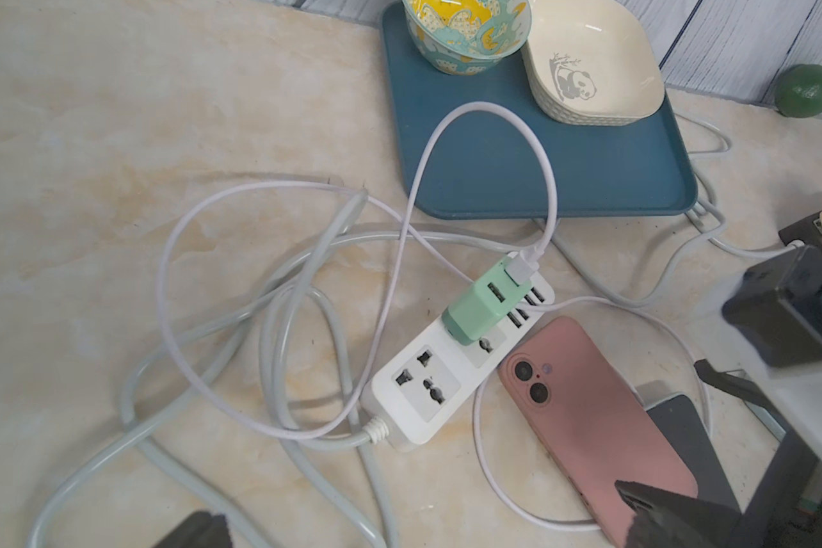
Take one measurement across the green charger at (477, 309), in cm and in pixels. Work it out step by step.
Actual span ≈ 4.9 cm
Edges: (451, 334), (512, 278)
Apparent span = √((512 - 451)² + (334 - 278)²) = 83 px
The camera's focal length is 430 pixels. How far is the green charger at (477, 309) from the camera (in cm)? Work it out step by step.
Depth = focal length × actual span / apparent span = 430 × 4.9 / 83 = 25.4 cm
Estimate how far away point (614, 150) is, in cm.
41.7
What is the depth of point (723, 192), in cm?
49.6
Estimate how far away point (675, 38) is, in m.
0.511
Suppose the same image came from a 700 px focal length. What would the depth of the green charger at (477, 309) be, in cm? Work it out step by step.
Depth = focal length × actual span / apparent span = 700 × 4.9 / 83 = 41.3 cm
